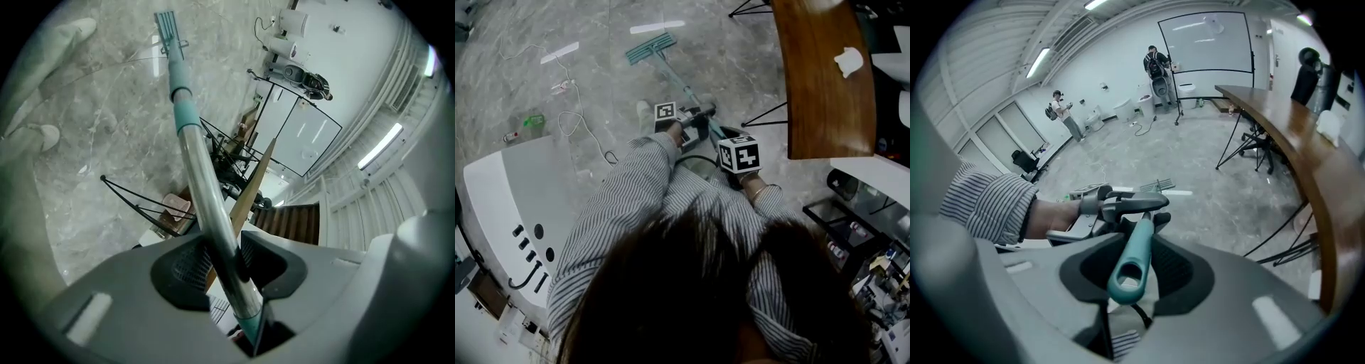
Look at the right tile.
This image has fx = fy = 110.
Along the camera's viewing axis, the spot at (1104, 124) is 3.33 m out.
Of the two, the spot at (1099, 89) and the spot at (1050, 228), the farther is the spot at (1099, 89).
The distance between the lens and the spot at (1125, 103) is 2.45 m.
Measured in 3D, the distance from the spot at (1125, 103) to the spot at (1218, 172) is 2.71 m.
